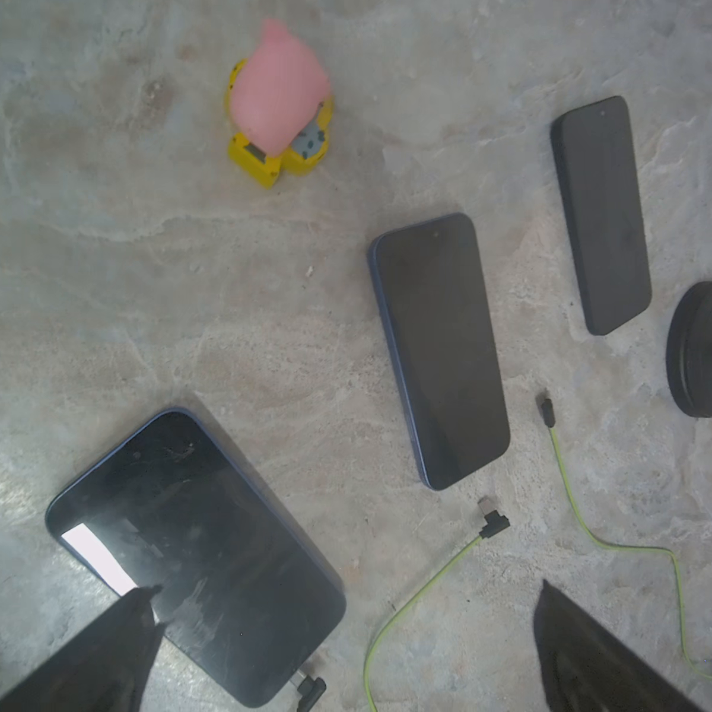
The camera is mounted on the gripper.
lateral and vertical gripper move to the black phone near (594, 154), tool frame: right by 17 centimetres; up by 9 centimetres
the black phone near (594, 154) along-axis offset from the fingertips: 25 centimetres
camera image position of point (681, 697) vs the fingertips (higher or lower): lower
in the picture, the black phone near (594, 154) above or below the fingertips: above
